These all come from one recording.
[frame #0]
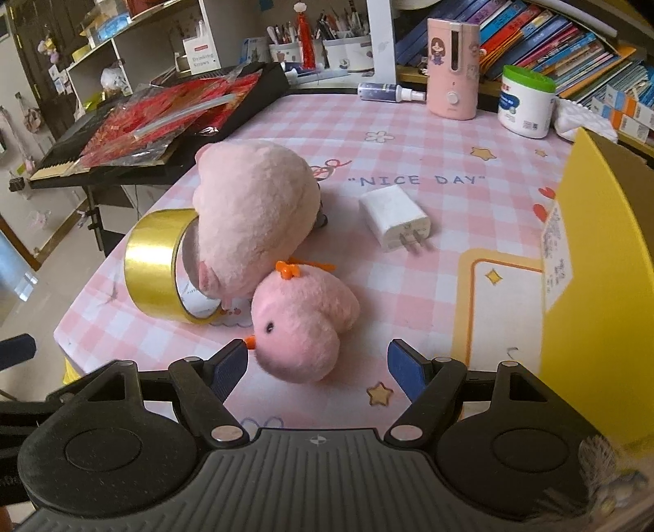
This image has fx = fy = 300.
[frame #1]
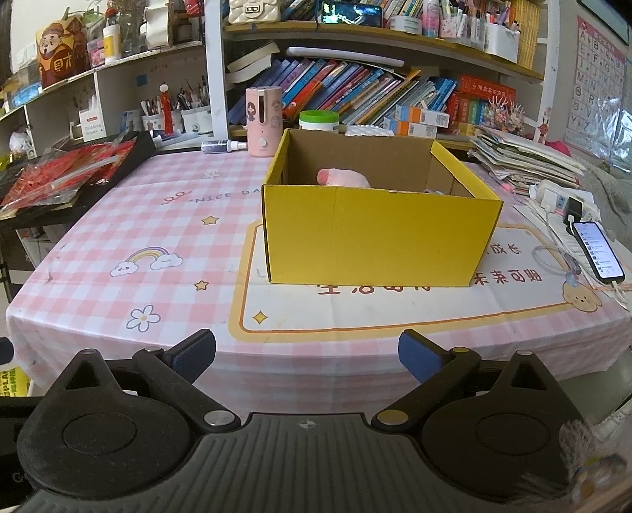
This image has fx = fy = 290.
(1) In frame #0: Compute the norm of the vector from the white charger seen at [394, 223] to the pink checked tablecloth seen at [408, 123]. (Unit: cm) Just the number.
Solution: 27.1
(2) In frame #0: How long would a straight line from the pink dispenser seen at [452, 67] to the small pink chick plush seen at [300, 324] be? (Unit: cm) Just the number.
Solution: 43.3
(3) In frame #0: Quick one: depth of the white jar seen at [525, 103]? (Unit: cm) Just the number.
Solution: 32.5
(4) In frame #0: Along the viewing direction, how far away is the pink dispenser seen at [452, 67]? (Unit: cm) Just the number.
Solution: 34.5
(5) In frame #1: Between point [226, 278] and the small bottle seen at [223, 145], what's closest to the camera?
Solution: point [226, 278]
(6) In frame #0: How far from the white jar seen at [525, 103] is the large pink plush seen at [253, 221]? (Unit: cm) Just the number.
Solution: 44.4
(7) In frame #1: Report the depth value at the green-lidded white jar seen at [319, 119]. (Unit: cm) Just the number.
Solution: 60.6
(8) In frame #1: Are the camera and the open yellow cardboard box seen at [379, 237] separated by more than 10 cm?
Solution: Yes
